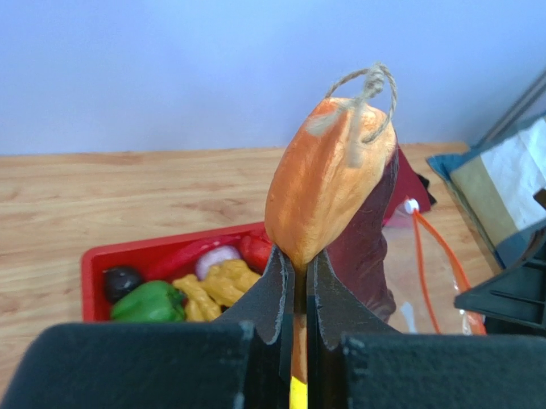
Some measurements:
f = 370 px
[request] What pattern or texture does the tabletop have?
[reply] Light wood grain
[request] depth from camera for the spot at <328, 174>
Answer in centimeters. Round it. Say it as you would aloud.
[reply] eleven centimetres
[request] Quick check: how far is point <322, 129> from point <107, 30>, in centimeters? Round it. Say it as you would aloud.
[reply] fifty-three centimetres
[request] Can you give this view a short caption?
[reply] A robot gripper in front of an orange item with a string loop, with a red tray of colorful produce-like items on a table.
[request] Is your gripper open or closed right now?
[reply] My gripper is almost fully closed.
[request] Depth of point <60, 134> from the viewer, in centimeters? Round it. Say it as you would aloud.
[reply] sixty-six centimetres
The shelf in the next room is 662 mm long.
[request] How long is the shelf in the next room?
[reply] 662 mm
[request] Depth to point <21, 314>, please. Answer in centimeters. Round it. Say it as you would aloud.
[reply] fifty-four centimetres
